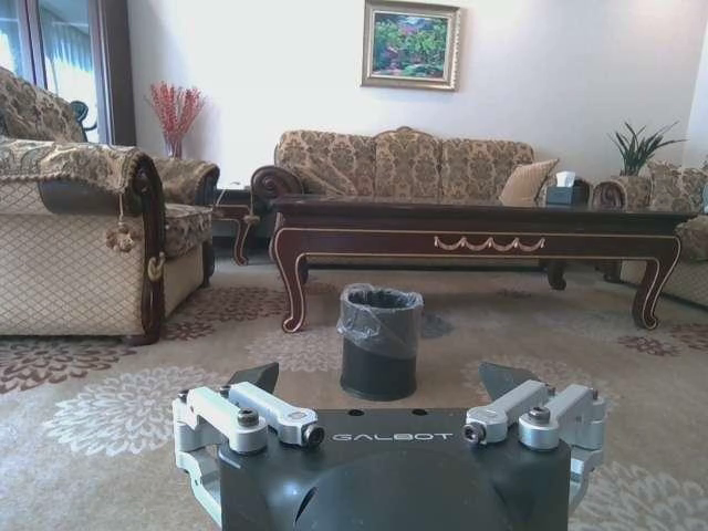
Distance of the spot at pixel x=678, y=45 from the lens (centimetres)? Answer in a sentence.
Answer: From the viewpoint of this photo, the spot at pixel x=678, y=45 is 376.9 centimetres away.
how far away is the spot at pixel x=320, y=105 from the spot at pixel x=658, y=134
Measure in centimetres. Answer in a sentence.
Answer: The direct distance between the spot at pixel x=658, y=134 and the spot at pixel x=320, y=105 works out to 305.8 centimetres.
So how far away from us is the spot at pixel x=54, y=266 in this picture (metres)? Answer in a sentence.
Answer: The range from the camera to the spot at pixel x=54, y=266 is 1.404 metres.
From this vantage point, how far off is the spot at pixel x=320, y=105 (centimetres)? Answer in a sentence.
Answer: Looking through the camera, the spot at pixel x=320, y=105 is about 358.5 centimetres away.
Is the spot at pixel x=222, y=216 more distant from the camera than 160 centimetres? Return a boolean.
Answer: True
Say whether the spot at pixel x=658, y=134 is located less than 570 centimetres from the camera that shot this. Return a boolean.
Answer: True
